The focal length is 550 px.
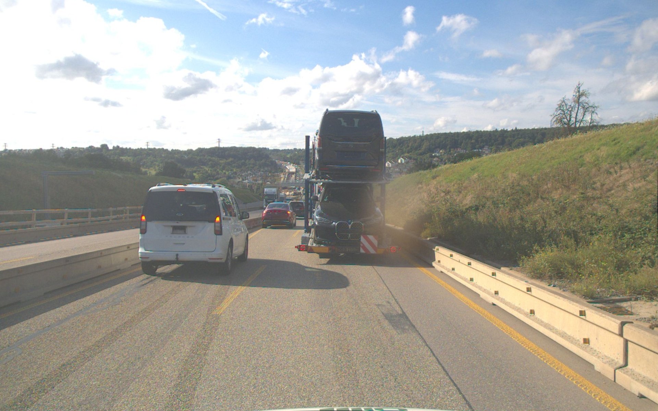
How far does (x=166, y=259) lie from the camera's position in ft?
34.1

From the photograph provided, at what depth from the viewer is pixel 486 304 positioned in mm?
8401

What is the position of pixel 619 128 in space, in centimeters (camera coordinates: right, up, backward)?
(1727, 424, -3355)

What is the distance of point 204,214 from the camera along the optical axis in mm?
10596

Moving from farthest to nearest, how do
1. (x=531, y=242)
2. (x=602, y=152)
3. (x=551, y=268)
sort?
(x=602, y=152)
(x=531, y=242)
(x=551, y=268)

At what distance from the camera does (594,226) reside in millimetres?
14302

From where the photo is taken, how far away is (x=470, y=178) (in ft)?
158

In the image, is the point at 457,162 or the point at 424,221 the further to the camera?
the point at 457,162

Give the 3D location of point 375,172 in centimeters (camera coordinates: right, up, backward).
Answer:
(109, 75, -1457)

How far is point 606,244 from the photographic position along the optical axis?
34.6 feet

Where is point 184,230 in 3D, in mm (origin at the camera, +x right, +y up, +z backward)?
(-2875, -521, -10587)

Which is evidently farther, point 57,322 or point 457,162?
point 457,162

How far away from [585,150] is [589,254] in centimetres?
2572

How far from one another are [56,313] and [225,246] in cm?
382

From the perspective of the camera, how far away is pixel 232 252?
38.5ft

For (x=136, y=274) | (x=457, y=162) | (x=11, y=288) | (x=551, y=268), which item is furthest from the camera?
(x=457, y=162)

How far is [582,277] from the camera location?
10.2m

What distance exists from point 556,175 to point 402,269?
18.6 m

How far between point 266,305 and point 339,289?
193cm

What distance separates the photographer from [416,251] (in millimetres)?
16142

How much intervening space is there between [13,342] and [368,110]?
1001 centimetres

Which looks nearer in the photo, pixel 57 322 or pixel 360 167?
pixel 57 322

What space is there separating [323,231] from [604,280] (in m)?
6.84
